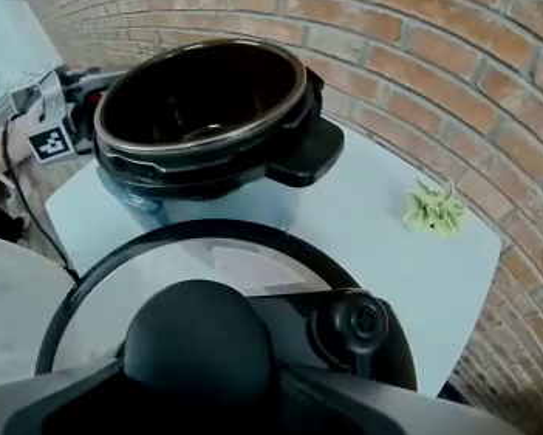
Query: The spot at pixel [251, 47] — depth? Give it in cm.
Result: The depth is 26.2 centimetres.
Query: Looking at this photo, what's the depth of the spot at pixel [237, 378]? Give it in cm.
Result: 8.2 centimetres or so.
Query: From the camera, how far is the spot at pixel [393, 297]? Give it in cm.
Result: Around 32.6 centimetres.
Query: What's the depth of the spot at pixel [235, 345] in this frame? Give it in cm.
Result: It's 8.8 centimetres away.
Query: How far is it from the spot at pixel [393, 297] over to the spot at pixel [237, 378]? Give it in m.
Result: About 0.313 metres apart.
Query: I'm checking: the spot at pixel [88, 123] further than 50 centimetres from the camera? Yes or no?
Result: No.
